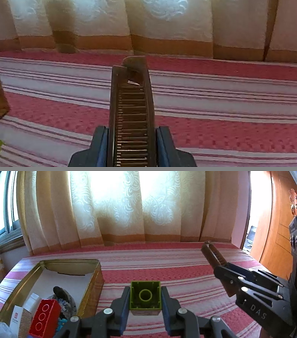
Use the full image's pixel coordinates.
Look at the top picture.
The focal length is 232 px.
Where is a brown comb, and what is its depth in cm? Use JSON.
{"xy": [131, 134], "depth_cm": 11.6}
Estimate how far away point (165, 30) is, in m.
0.405
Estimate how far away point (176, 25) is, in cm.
39.3
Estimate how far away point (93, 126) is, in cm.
25.9
